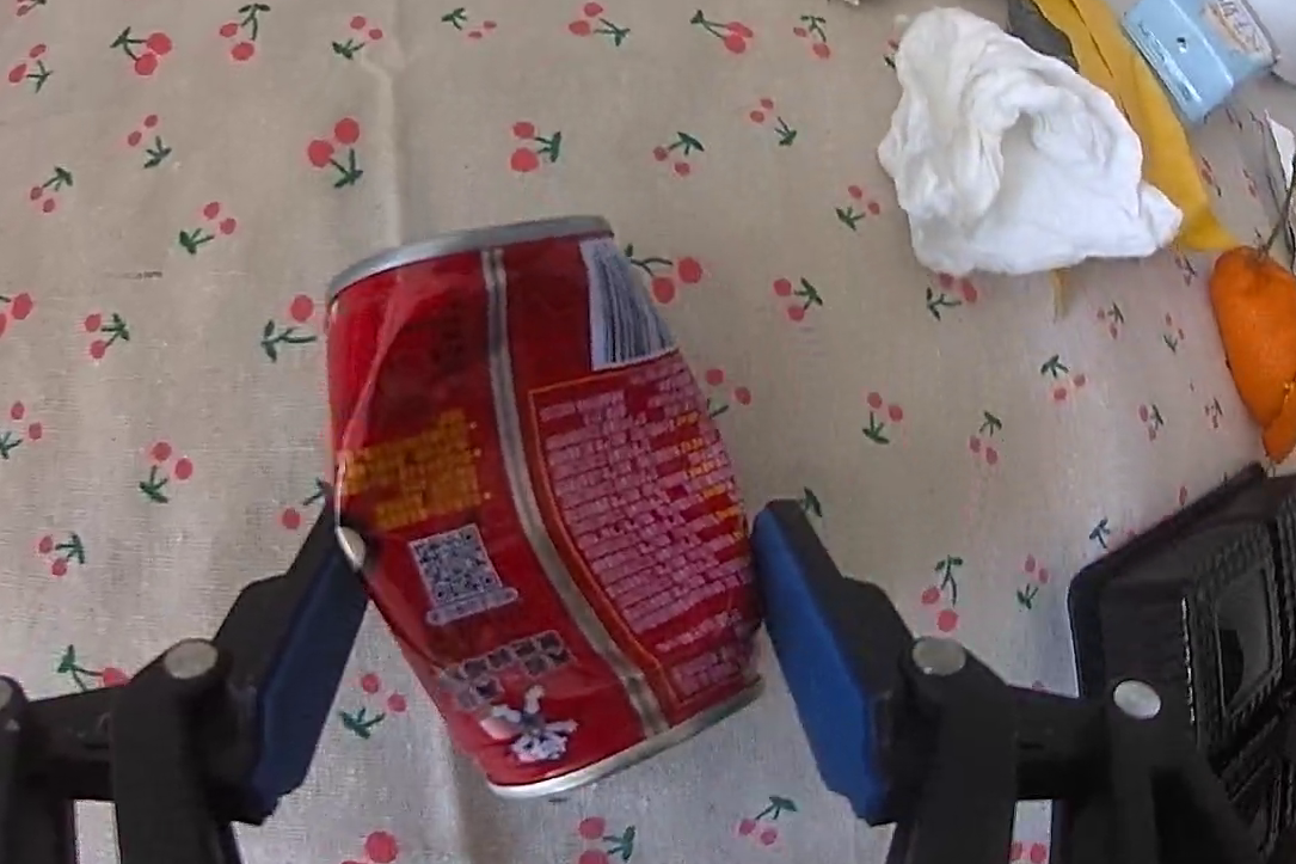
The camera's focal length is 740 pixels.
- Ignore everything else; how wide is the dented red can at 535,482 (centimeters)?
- It's about 5.6 cm across.
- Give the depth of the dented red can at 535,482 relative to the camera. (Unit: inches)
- The depth is 3.8 in.
